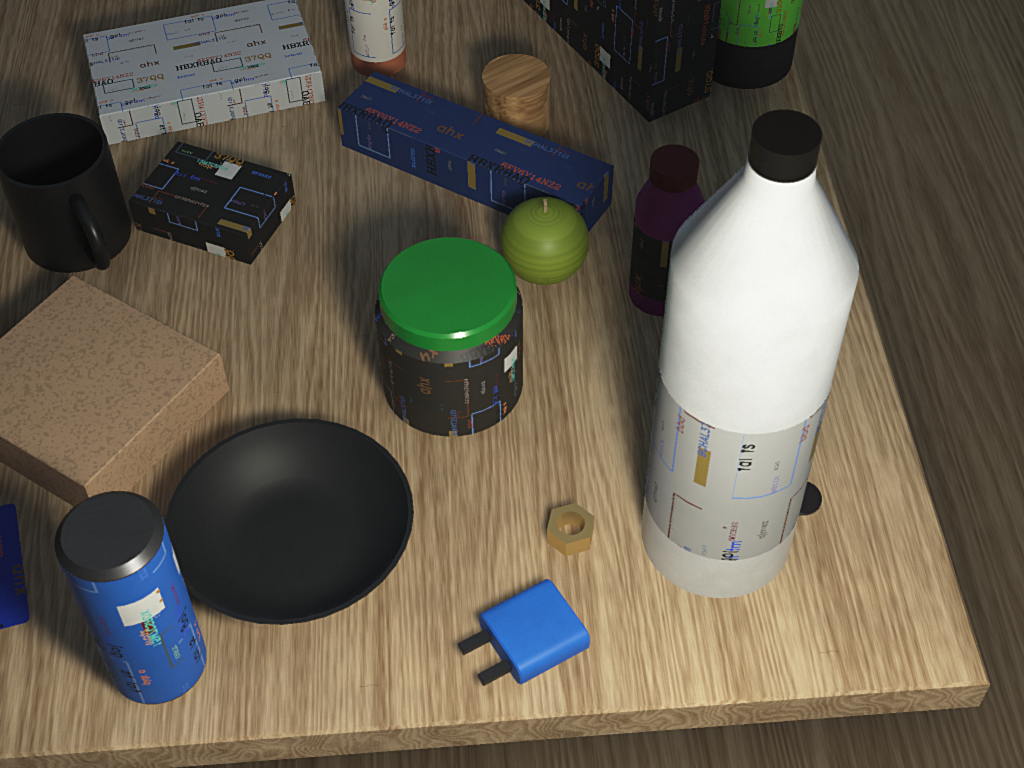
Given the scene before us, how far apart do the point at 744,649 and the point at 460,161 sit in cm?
40.3

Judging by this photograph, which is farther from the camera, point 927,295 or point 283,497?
point 927,295

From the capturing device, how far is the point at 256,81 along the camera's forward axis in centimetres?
110.1

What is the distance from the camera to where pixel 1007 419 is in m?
1.80

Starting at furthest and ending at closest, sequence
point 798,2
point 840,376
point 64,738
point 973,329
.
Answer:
point 973,329, point 798,2, point 840,376, point 64,738

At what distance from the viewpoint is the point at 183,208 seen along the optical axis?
101.6cm

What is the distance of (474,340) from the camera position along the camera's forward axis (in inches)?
33.83

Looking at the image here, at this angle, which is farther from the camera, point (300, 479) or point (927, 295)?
point (927, 295)

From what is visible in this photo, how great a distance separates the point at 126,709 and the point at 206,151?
1.377 ft

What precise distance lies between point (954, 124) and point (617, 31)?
3.929 ft

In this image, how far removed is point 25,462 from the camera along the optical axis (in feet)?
2.92

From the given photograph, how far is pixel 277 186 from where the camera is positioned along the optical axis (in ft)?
3.38

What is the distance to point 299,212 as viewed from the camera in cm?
105.4

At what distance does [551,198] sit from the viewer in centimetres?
98.8

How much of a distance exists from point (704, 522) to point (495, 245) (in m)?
0.31

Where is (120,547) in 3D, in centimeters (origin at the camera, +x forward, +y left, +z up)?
(71.7, 18.9, -7.9)

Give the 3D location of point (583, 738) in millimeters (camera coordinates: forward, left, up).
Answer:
(1543, -74, -368)
